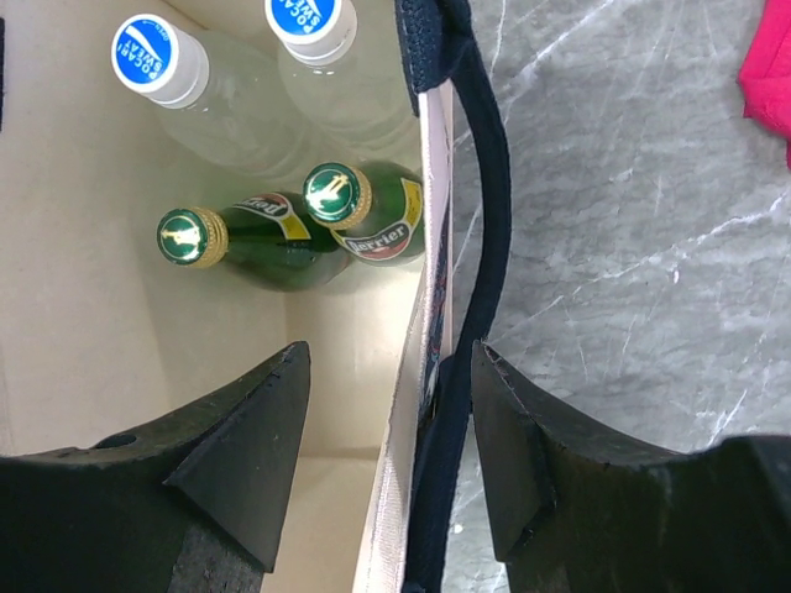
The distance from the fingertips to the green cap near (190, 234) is 11.7 centimeters.
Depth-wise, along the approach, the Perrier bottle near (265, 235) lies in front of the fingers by 11.0 centimeters.
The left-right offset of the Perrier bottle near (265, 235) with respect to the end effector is 7.1 centimeters to the left.
